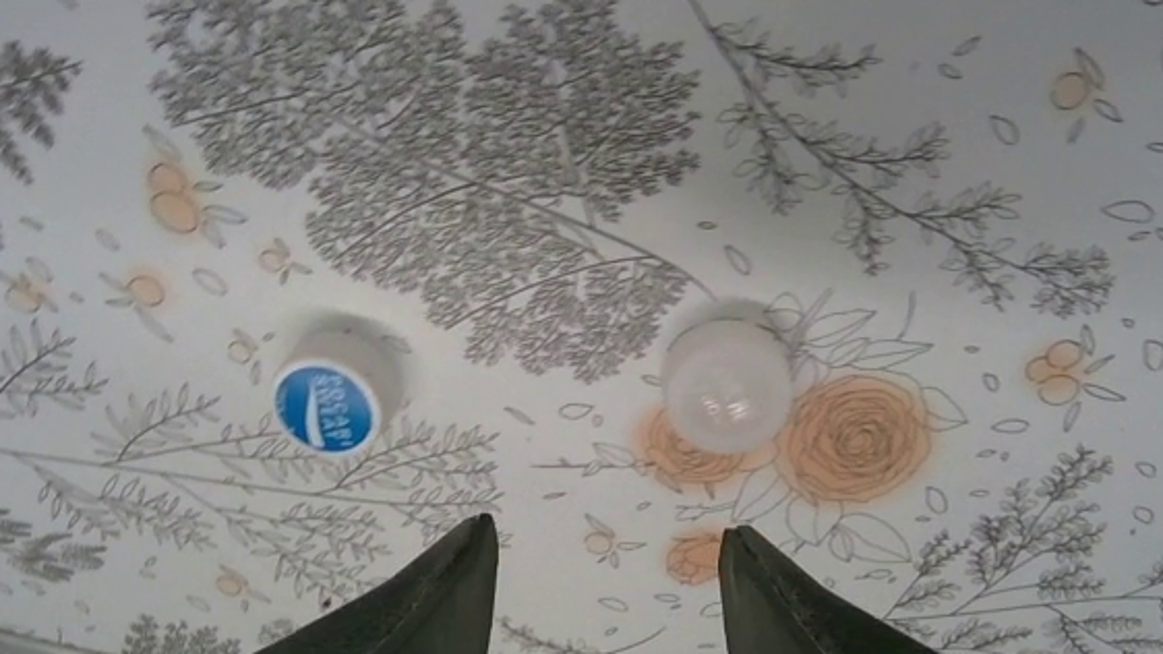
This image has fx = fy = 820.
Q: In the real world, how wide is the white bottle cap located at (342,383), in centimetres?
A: 2.8
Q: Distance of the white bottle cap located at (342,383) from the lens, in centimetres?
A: 19.9
